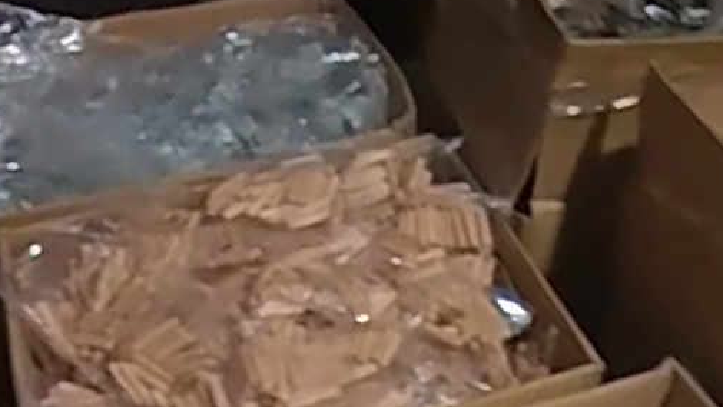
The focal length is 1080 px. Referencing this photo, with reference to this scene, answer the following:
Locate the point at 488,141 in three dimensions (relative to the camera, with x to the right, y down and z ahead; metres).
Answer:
(0.084, -0.041, 0.716)

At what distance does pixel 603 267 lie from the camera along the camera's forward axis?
72.3 centimetres

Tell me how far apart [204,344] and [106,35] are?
1.175 feet

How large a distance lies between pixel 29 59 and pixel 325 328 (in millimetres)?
365

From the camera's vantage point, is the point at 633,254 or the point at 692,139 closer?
the point at 692,139

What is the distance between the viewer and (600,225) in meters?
0.71

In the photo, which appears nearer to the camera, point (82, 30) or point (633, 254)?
point (633, 254)

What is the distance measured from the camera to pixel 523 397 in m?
0.58

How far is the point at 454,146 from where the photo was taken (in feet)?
2.38

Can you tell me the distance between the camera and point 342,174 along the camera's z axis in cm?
69.3

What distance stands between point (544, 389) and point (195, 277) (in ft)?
0.69

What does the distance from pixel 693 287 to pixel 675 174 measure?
0.07 meters

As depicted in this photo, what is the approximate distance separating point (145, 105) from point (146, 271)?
204 millimetres

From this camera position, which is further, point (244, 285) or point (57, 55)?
point (57, 55)

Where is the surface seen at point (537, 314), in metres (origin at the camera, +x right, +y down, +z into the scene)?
(0.105, 0.066, 0.642)

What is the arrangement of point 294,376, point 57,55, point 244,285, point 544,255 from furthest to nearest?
point 57,55 > point 544,255 > point 244,285 > point 294,376

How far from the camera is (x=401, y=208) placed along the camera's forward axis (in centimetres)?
69.2

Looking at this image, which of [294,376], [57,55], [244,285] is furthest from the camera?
[57,55]

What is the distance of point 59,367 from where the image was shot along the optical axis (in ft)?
2.12

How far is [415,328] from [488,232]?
0.09 metres

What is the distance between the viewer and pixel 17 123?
76.6 cm

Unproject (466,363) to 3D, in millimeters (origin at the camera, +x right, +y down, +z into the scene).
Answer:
(62, 94, 634)

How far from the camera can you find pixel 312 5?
35.34 inches
